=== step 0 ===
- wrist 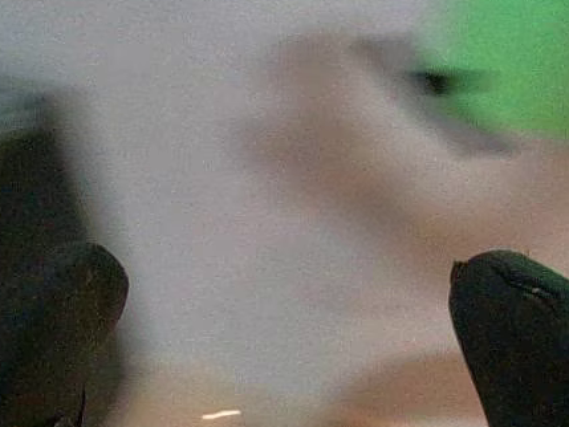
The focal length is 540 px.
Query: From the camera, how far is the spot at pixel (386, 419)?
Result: approximately 838 mm
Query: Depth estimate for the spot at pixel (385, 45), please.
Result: approximately 402 mm
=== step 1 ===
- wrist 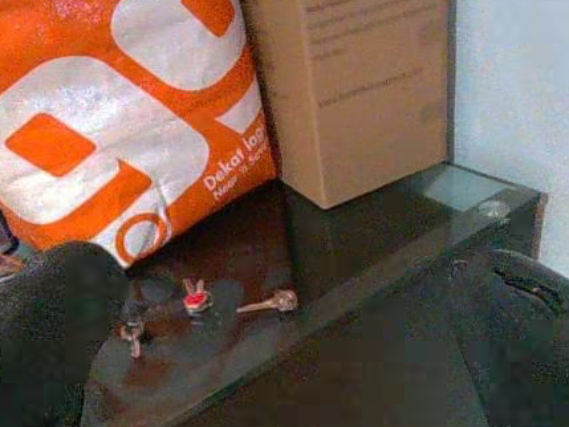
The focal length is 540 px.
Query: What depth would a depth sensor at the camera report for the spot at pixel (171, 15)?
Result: approximately 480 mm
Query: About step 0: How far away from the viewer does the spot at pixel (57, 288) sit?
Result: approximately 76 mm
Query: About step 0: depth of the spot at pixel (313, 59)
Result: approximately 425 mm
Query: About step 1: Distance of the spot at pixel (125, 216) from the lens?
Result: approximately 518 mm
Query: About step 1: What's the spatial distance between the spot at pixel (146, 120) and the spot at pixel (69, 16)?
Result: approximately 110 mm
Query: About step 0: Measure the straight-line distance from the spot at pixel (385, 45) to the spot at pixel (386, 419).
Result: approximately 627 mm
